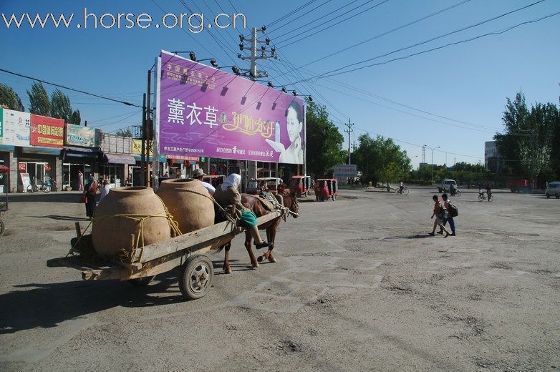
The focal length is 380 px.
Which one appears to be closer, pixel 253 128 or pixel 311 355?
pixel 311 355

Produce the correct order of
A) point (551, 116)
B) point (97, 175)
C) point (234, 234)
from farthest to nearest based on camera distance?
1. point (551, 116)
2. point (97, 175)
3. point (234, 234)

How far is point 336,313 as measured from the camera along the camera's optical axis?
4898mm

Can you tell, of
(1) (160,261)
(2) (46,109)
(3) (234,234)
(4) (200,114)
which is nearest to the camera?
(1) (160,261)

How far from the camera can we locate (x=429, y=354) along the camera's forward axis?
3777mm

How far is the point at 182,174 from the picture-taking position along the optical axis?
33.4m

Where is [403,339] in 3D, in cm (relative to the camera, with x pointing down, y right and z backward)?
(166, 134, -412)

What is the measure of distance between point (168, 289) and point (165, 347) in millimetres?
2137

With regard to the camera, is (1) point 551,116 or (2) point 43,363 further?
(1) point 551,116

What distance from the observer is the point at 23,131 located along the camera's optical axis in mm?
25109

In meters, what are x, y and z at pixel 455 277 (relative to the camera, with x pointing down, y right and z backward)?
(1.64, 3.16, -6.85)

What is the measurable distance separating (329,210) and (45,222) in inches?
550

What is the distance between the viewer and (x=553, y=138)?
60.9m

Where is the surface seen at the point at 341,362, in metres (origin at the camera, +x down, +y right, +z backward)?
(1.67, 0.59, -3.60)

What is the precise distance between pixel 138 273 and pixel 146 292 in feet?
4.51

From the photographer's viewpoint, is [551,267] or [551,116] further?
[551,116]

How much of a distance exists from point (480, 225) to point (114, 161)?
2642 cm

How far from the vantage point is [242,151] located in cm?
2428

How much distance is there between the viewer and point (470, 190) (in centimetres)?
5941

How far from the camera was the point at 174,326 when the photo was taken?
4.41 meters

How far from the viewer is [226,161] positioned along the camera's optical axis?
37.8 metres

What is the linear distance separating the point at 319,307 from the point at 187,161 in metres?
27.1

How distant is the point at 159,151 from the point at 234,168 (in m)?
18.5
